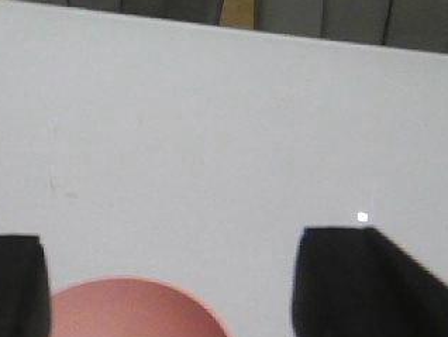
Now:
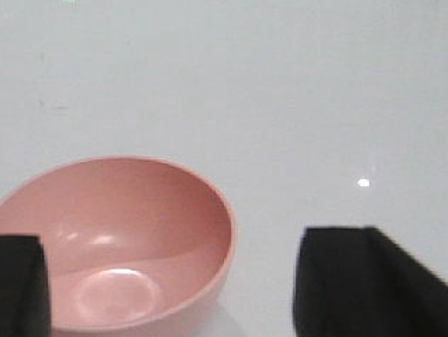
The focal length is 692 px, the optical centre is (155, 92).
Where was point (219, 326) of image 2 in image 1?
out of view
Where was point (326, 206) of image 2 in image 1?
hidden
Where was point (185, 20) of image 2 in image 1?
[197, 98]
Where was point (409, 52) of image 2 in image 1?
[416, 154]
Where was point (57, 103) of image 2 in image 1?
[67, 189]
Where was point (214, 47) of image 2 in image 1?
[225, 133]
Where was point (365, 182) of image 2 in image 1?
hidden
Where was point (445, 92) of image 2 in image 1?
out of view
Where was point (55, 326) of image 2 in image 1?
out of view
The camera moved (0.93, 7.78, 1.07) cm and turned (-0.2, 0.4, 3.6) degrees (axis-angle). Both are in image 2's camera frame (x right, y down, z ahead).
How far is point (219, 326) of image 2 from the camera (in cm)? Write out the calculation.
In image 1: out of view, so can't triangulate
Depth ≈ 37.7 cm
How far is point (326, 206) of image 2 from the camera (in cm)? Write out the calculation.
In image 1: hidden, so can't triangulate
Depth ≈ 46.1 cm
